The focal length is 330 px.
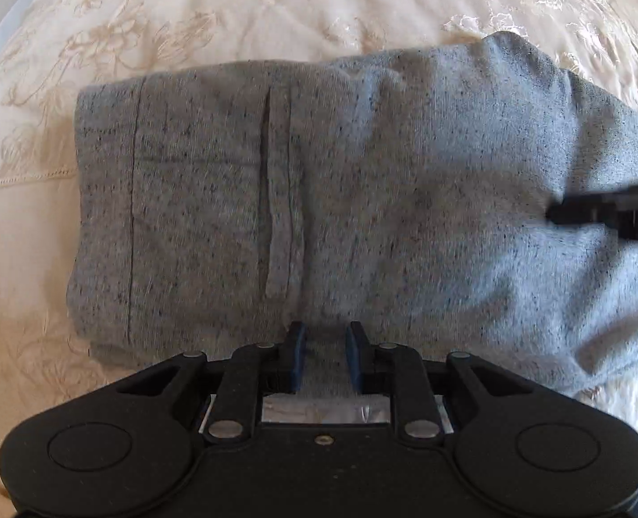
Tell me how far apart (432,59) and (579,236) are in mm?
143

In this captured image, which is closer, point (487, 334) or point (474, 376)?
point (474, 376)

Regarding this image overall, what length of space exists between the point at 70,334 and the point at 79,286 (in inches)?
1.73

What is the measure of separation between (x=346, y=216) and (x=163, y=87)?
0.445ft

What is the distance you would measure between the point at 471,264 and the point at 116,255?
0.18 meters

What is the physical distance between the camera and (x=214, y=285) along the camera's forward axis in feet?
0.52

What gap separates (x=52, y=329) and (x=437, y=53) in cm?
30.9

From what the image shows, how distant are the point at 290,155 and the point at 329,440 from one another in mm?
137

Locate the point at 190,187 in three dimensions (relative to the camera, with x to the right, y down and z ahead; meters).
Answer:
(-0.066, -0.037, 0.162)

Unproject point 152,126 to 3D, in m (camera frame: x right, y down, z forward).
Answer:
(-0.096, -0.076, 0.167)

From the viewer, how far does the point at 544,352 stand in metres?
0.15

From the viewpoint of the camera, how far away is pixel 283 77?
169 mm

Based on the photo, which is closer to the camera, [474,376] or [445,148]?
[474,376]

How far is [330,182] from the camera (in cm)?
16.2

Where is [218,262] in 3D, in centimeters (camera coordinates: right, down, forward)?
(-4.9, 0.2, 16.0)

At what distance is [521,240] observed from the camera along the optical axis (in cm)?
15.8

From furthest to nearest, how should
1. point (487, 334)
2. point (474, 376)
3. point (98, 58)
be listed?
point (98, 58), point (487, 334), point (474, 376)

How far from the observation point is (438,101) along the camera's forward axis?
0.17 metres

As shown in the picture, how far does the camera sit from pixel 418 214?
0.16m

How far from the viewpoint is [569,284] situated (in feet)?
0.52

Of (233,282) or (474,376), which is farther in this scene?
(233,282)

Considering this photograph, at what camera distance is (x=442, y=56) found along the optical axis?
0.568 ft

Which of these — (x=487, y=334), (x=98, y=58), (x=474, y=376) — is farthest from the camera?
(x=98, y=58)
